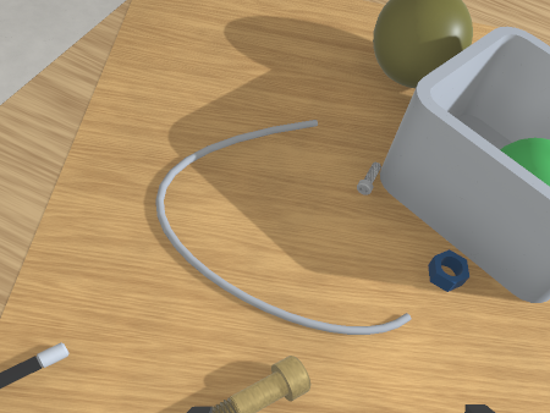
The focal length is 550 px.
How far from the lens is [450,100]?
1.110 feet

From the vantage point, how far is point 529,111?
13.94 inches

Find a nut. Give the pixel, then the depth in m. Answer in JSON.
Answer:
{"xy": [451, 263], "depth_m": 0.304}

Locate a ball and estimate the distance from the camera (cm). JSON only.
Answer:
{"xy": [421, 32], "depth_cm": 34.9}

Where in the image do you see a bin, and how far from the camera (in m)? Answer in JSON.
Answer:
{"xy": [502, 194], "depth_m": 0.274}

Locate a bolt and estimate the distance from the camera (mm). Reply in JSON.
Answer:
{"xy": [368, 180], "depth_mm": 330}

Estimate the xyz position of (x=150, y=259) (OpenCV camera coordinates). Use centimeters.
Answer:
(-6.4, 2.8, 28.7)

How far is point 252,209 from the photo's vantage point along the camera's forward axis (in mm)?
315

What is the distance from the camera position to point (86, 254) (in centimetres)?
28.4

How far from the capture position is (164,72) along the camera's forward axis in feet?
1.228

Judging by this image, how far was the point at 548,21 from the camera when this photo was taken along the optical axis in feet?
1.575

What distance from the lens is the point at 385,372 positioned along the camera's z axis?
10.41 inches

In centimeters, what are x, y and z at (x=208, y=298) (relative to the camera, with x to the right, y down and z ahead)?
(-3.4, 4.7, 27.7)

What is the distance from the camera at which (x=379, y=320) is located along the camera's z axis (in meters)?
0.282
